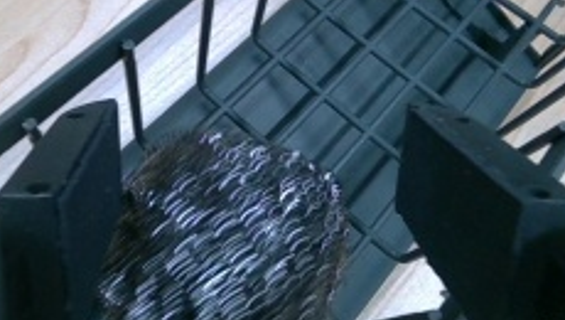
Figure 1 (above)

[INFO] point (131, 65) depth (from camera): 12 centimeters
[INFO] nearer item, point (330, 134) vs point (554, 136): point (554, 136)
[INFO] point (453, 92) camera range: 22 centimeters
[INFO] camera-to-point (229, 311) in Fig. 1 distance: 10 centimeters
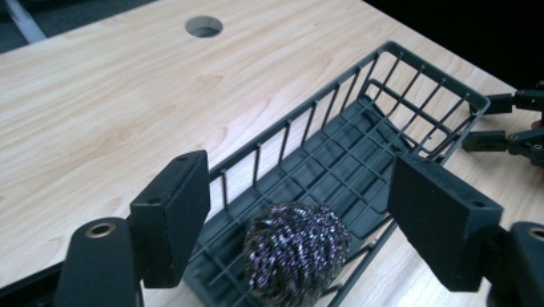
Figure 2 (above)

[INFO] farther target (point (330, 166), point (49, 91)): point (49, 91)
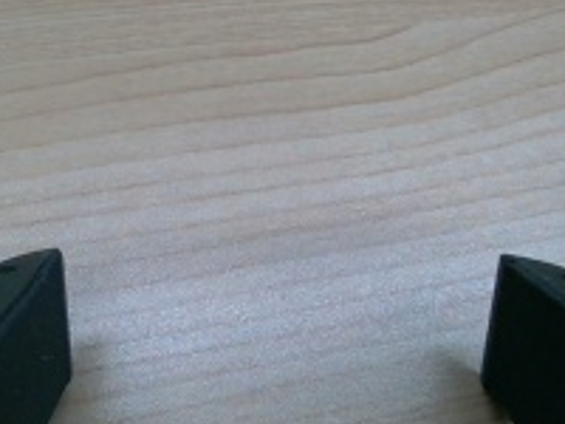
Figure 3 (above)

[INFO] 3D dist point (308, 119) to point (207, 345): 6 centimeters
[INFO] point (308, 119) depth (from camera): 14 centimeters
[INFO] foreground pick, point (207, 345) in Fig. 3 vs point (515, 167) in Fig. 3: point (207, 345) in Fig. 3
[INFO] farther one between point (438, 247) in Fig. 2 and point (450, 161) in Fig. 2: point (450, 161) in Fig. 2
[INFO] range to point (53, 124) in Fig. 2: 27 centimeters
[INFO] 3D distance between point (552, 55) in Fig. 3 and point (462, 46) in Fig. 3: 2 centimeters
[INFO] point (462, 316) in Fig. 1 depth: 9 centimeters
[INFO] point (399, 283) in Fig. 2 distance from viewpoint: 23 centimeters
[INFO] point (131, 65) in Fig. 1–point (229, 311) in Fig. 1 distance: 6 centimeters
